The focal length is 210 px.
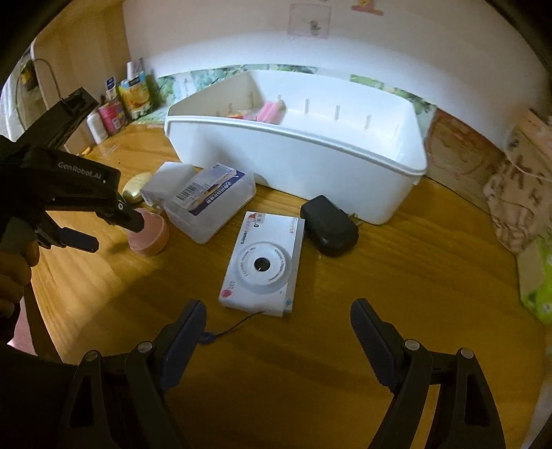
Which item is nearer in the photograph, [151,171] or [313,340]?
[313,340]

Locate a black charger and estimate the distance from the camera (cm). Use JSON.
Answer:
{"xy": [329, 226], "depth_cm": 18.4}

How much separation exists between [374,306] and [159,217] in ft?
0.757

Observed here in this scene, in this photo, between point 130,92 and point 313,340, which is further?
point 130,92

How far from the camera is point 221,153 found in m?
0.221

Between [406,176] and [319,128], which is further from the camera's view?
[319,128]

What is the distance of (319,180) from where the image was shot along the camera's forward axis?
19.5 centimetres

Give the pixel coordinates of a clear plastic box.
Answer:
(210, 200)

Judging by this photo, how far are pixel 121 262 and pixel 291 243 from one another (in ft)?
0.618

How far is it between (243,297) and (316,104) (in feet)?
1.181

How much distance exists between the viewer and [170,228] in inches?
8.47

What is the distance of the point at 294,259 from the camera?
16.9 cm

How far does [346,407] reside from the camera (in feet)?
0.402

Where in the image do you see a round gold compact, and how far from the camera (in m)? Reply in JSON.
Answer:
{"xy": [136, 183], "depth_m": 0.237}

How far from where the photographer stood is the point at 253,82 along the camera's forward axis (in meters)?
0.332

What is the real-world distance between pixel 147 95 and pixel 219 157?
472 mm

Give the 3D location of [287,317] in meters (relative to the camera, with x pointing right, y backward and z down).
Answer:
(0.007, -0.165, 0.059)

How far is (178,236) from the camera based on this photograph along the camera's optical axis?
0.209 meters

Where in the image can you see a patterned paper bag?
(518, 200)

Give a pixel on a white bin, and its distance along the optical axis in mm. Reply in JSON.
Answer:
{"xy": [311, 166], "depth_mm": 184}

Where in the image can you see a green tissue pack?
[538,276]

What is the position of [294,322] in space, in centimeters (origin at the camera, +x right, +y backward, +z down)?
(1.2, -16.3, 6.3)

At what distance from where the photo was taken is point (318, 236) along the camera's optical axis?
0.604 ft
